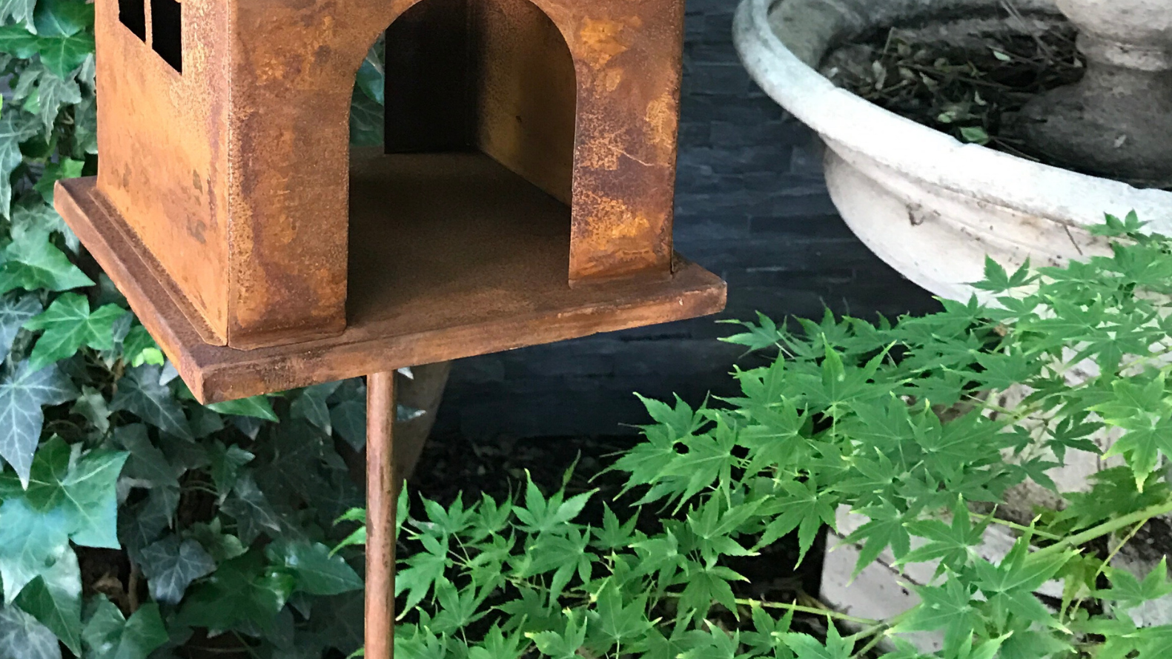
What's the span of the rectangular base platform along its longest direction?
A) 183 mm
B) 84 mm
A)
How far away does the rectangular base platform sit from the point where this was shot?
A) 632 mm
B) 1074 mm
A)
